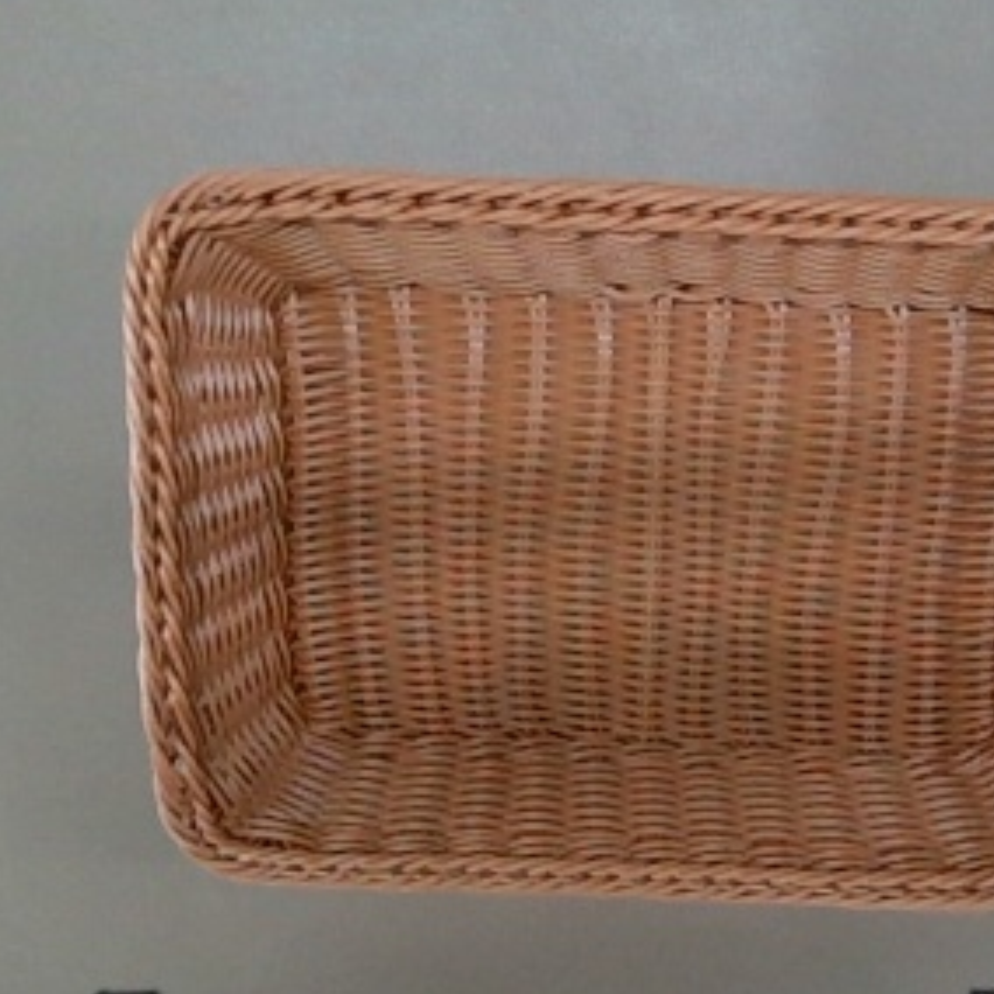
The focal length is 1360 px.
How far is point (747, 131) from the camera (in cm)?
48.2
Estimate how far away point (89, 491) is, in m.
0.506
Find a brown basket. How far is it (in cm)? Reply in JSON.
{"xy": [617, 537], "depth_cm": 50.9}
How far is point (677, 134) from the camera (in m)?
0.482
